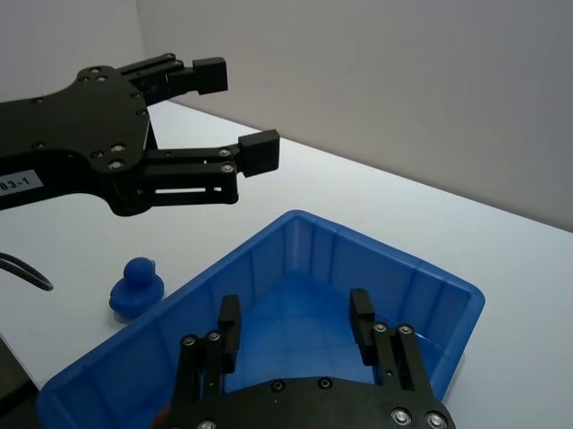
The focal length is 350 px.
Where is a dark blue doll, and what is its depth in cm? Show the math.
Location: (137, 288)
Opposite edges: (111, 308), (155, 272)
Span in the image = sqrt((155 - 111)^2 + (308 - 272)^2) = 57 px
Physical span: about 4.8 cm
Depth = focal length * physical span / span in the image = 350 * 4.8 / 57 = 29.5 cm
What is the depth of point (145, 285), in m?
0.320
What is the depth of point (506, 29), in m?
0.395
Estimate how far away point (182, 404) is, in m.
0.119
